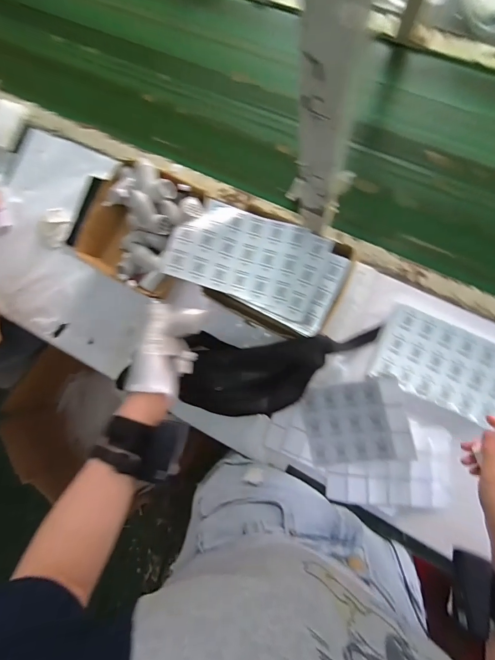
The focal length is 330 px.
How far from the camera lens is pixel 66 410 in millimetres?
1176

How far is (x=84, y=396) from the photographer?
1.201 metres

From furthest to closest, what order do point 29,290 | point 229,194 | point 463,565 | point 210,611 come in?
point 29,290 → point 229,194 → point 463,565 → point 210,611

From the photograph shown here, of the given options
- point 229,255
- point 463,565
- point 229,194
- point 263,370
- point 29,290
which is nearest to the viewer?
point 463,565

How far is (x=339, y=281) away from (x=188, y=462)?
3.353 ft

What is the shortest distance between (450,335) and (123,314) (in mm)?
622

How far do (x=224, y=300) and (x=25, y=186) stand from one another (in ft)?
1.761

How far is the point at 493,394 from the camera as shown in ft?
1.760

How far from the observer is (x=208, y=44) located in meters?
0.737

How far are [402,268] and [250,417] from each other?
389mm

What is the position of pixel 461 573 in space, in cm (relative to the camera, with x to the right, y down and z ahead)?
(22.6, 25.6, 36.3)

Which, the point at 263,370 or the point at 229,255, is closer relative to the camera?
the point at 229,255

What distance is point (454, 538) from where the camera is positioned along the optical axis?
1.786 ft

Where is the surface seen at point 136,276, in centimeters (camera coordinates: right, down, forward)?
(-20.6, -10.1, 61.3)

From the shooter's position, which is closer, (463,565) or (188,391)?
(463,565)

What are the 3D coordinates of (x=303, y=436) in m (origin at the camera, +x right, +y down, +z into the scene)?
(0.099, 0.186, 0.597)

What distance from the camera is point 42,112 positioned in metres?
0.730

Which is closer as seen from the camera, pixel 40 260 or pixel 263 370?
pixel 263 370

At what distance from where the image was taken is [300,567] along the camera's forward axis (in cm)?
25.0

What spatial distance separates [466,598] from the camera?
0.353 meters

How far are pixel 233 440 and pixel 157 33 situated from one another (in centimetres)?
91.9

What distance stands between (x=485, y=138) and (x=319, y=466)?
0.657 metres

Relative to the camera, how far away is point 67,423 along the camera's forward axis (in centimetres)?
112.5
